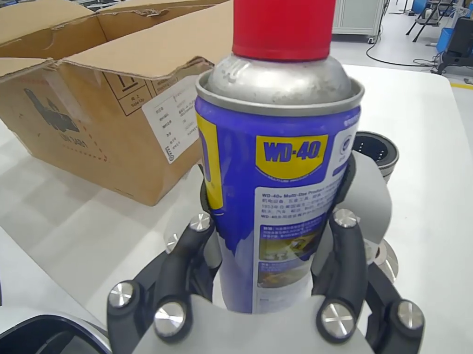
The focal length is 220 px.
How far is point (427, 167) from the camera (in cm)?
25.8
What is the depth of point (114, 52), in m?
0.144
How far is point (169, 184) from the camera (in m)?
0.262
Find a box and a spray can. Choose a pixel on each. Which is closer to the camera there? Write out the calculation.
Box: pixel (96, 94), depth: about 16.7 cm
Spray can: pixel (278, 111), depth: about 6.3 cm
Compare the depths: 6.3 < 16.7
Closer to the camera: spray can
